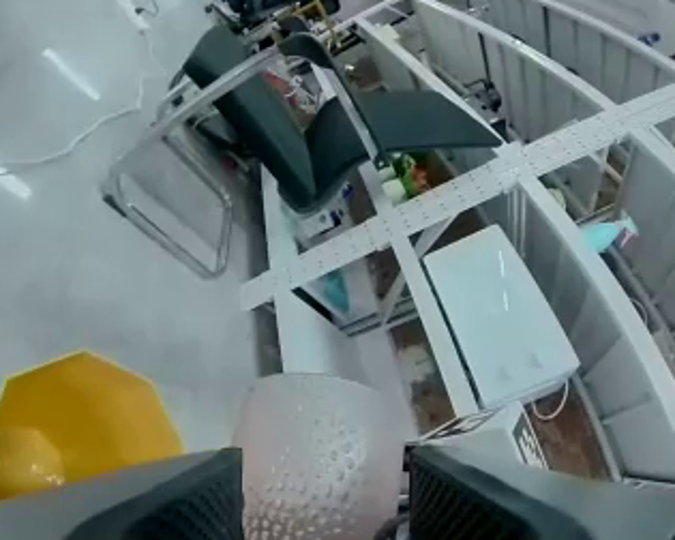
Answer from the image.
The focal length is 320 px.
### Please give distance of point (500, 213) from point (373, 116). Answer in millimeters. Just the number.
658

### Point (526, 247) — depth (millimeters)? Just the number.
1121

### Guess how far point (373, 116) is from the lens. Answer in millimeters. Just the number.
908

